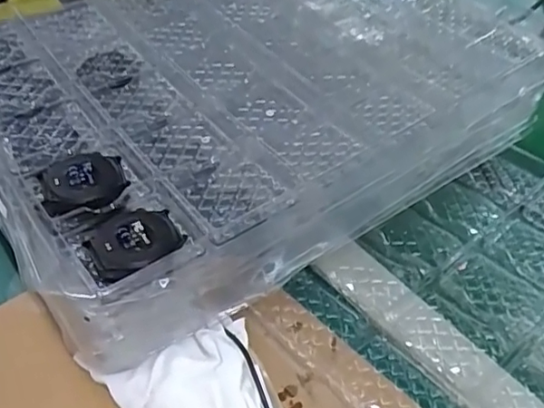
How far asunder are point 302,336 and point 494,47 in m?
0.298

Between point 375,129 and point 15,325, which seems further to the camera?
point 375,129

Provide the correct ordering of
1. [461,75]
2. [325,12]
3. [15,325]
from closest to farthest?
1. [15,325]
2. [461,75]
3. [325,12]

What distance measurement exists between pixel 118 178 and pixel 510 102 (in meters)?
0.302

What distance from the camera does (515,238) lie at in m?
0.446

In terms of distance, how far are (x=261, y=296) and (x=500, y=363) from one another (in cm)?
15.3

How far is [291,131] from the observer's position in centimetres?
39.7

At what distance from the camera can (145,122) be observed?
1.295 feet

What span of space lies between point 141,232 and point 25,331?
0.330 ft

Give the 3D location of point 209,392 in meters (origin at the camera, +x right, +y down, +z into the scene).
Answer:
(-0.034, 0.102, 0.312)

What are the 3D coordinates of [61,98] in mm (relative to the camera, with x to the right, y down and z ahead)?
(-150, -75, 403)

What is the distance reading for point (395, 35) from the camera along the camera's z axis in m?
0.496

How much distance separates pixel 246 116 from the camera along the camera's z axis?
1.365 feet

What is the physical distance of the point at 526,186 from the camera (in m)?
0.492

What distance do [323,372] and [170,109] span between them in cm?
20.5

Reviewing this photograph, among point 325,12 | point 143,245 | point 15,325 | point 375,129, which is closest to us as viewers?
point 143,245

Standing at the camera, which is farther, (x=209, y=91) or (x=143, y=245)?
(x=209, y=91)

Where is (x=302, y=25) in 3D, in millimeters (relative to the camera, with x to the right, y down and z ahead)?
(27, -158, 508)

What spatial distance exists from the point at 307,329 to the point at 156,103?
7.51 inches

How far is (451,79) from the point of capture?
451mm

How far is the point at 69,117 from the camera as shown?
1.293 feet

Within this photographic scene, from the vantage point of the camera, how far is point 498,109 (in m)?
0.442

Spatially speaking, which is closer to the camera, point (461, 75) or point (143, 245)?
point (143, 245)
